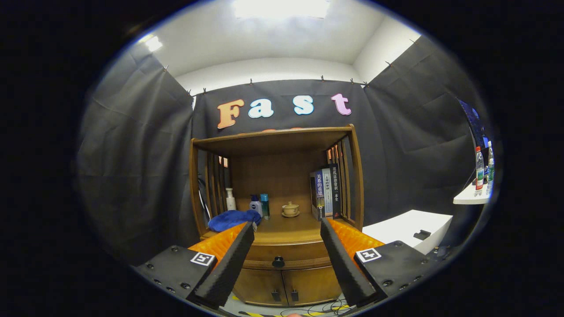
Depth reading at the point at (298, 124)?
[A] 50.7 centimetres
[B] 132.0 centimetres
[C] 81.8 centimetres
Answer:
B
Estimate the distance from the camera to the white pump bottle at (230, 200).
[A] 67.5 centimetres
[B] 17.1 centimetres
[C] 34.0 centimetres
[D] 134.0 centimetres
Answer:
A
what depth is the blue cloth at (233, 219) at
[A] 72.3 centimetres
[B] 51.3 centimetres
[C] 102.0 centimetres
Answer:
B
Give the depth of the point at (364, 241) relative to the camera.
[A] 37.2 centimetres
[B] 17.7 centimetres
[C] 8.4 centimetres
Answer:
C
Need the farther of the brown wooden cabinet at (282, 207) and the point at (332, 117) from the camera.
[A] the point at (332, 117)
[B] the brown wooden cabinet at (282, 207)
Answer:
A
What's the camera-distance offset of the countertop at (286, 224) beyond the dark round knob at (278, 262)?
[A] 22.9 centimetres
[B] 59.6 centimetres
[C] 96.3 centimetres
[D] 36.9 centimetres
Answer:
A
